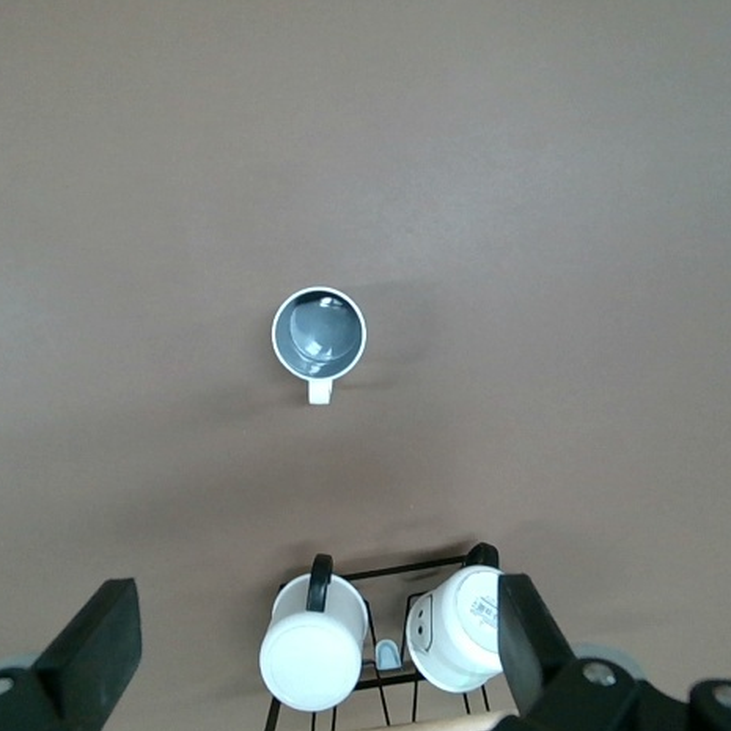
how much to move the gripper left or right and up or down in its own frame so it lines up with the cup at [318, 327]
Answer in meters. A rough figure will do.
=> 0.03 meters to the left, 0.05 meters up
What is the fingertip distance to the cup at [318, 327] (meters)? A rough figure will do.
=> 0.45 meters
